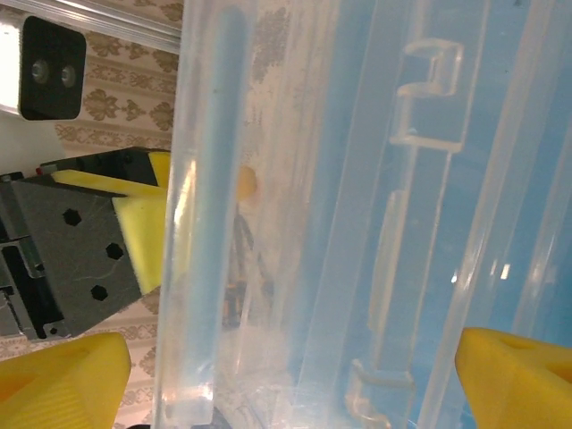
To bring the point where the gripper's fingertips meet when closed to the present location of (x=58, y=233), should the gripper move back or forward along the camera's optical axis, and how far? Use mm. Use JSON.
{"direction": "forward", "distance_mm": 32}

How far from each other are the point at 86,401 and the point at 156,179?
13.8cm

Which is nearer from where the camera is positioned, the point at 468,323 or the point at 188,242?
the point at 188,242

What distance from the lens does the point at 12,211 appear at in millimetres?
130

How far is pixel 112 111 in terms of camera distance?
2.472ft

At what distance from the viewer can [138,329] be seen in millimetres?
774

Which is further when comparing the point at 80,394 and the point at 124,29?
the point at 124,29

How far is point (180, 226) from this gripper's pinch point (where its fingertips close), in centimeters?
6.1

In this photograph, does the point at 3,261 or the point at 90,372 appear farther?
the point at 3,261

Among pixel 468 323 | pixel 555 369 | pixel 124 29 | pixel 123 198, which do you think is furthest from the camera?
pixel 124 29

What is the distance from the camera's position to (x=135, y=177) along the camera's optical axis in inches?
7.64

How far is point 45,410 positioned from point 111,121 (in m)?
0.804

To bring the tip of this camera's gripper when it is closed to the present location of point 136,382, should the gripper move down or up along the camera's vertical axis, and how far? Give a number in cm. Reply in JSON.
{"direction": "down", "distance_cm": 33.9}

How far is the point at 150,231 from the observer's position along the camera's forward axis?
4.90 inches

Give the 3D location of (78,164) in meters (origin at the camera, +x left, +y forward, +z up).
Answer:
(0.103, 0.169, 0.024)

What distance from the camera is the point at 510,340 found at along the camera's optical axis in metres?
0.081

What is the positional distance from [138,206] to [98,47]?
0.797 meters

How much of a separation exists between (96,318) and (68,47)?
123 millimetres

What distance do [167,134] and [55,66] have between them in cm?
69.7

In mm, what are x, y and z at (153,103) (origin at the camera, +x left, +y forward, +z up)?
(312, 799, 256)

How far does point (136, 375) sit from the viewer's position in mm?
767

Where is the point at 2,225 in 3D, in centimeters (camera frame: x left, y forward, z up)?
(11.0, 13.2, -0.4)

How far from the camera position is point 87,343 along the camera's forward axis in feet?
0.273

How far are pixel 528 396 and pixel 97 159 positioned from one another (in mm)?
199

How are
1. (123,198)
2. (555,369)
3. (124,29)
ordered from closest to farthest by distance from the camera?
(555,369), (123,198), (124,29)

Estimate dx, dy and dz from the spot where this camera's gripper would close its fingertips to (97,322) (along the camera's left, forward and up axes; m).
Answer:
(0.076, 0.042, -0.007)

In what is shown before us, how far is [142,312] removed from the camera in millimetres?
779
